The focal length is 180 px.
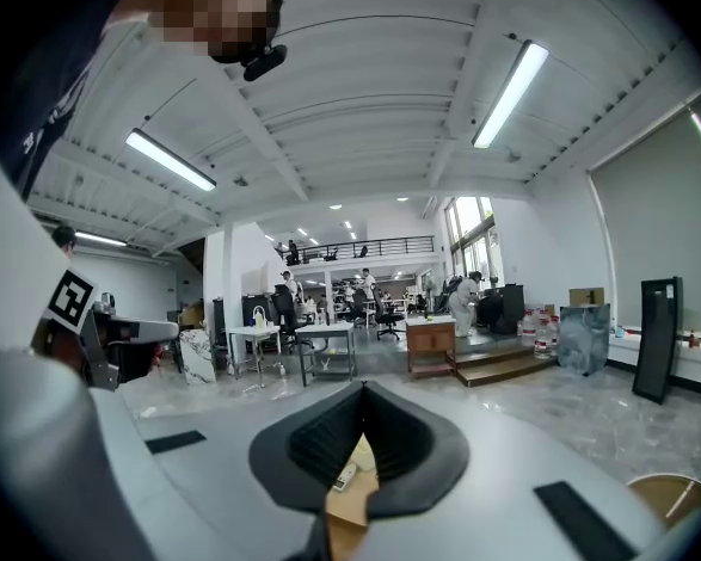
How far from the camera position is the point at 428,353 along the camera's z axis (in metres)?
2.343

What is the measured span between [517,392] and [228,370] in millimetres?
4174

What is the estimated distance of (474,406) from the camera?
1.252 m

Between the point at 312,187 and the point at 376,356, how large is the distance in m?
2.812

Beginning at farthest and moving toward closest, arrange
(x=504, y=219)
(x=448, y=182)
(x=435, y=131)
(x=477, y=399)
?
(x=504, y=219), (x=448, y=182), (x=435, y=131), (x=477, y=399)

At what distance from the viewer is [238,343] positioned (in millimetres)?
2850

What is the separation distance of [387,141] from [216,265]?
397.5cm

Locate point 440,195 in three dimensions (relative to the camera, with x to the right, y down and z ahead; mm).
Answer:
(1405, -1383, 2555)

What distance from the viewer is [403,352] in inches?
96.51

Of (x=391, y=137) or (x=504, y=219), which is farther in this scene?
(x=504, y=219)

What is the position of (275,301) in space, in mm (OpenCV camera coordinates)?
(-1293, 349, 2987)

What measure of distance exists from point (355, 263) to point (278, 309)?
3.378 metres

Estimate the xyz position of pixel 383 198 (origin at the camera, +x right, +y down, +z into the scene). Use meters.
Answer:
(0.517, -1.307, 2.722)

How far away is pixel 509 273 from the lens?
3.132 m

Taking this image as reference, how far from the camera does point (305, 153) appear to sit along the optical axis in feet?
6.532

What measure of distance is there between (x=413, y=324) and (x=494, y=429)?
4.639 ft

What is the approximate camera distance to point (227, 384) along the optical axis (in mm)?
2218

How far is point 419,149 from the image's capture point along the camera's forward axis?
1.945m

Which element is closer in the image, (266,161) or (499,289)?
(266,161)

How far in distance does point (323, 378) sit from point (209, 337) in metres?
1.908

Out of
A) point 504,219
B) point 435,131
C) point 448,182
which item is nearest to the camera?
point 435,131

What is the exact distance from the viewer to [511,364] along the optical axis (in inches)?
66.41
